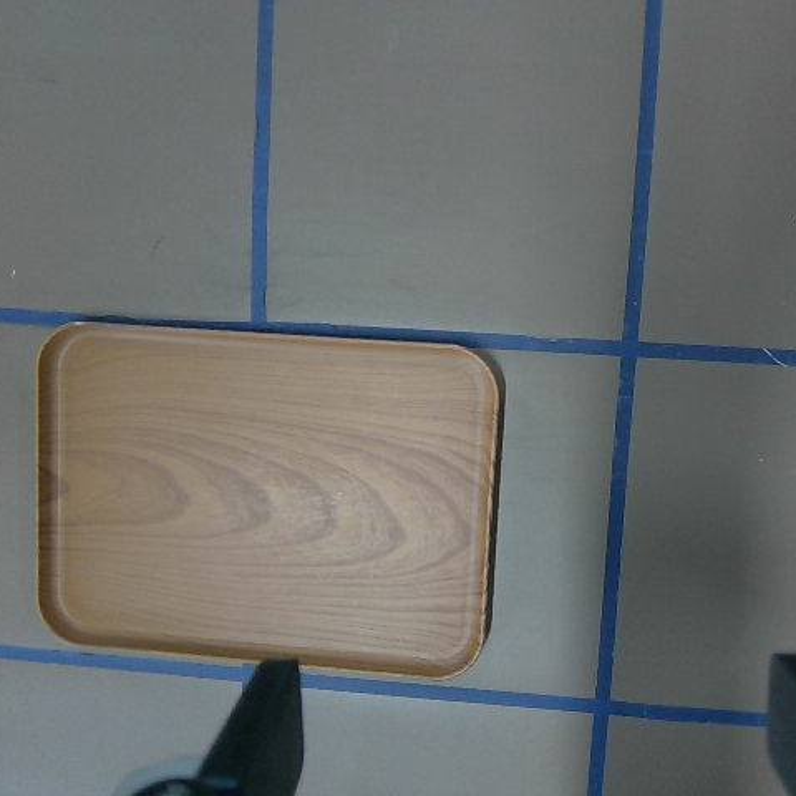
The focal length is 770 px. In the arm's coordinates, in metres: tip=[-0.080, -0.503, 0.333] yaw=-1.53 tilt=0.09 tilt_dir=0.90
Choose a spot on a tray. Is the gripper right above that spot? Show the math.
Tray: pixel (257, 496)
Going straight down, the gripper lands at: (530, 460)
Offset right in the picture: about -0.184 m
Offset up in the picture: about -0.022 m
Picture right, in the arm's axes = (cos(yaw), sin(yaw)) = (cos(-1.53), sin(-1.53)) = (0.041, -0.999)
Picture up, in the arm's axes = (-sin(yaw), cos(yaw)) = (0.999, 0.041)
Move = offset right * picture right + offset up * picture up = -0.184 * (0.041, -0.999) + (-0.022) * (0.999, 0.041) = (-0.030, 0.183) m
Goal = tip + move = (-0.080, -0.503) + (-0.030, 0.183) = (-0.110, -0.320) m
Distance to move = sqrt((-0.030)^2 + 0.183^2) = 0.185 m
Lined up (within 0.02 m)? 0.185 >= 0.02, so no
